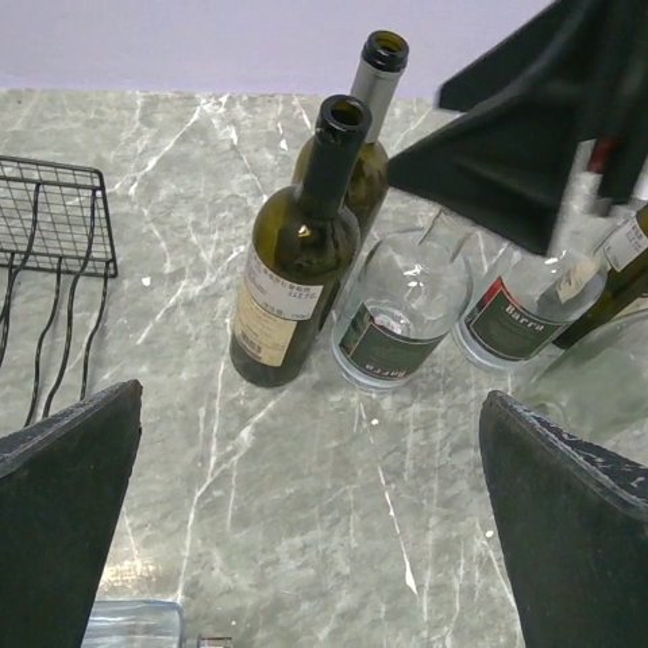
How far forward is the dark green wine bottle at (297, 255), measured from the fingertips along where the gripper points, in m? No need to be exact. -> 0.20m ahead.
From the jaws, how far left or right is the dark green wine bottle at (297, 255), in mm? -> It's 19mm to the left.
